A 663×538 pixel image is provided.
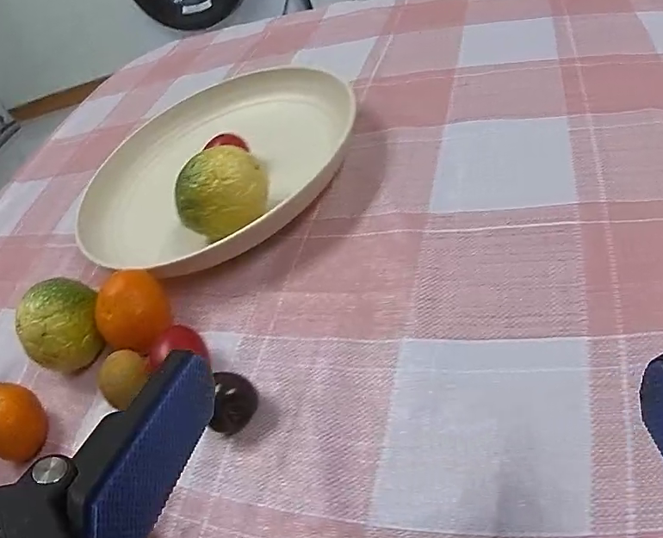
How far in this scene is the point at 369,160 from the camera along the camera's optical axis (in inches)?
12.18

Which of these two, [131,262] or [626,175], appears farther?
[131,262]

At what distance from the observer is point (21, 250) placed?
38.7 cm

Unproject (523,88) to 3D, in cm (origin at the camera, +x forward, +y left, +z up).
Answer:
(31.2, -12.3, 11.7)

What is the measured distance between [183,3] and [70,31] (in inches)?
32.44

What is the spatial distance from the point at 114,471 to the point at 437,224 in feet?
0.676

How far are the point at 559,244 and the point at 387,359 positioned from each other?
9.3 cm

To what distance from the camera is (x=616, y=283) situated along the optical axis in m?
0.196

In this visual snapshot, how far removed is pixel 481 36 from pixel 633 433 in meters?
0.335

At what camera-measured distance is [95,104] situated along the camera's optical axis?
57.1cm

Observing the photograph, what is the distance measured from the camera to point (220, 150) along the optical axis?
276mm

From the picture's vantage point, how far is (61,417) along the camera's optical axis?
0.248 meters

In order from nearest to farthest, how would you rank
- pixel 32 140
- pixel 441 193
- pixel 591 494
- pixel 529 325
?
pixel 591 494 → pixel 529 325 → pixel 441 193 → pixel 32 140

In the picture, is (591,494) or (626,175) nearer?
(591,494)

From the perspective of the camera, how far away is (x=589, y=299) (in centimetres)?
19.6

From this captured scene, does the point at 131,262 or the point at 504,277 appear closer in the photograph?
the point at 504,277

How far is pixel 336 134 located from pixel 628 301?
0.673 ft

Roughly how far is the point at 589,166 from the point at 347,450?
0.185 meters

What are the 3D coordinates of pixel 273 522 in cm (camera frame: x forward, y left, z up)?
(18.0, 2.5, -9.4)

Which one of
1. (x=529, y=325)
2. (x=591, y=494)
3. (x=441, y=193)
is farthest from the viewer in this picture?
(x=441, y=193)

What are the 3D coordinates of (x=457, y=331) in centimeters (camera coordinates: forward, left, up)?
(20.9, -5.1, -2.6)

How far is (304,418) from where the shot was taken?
20.7 cm

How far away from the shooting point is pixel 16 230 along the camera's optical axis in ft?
1.366
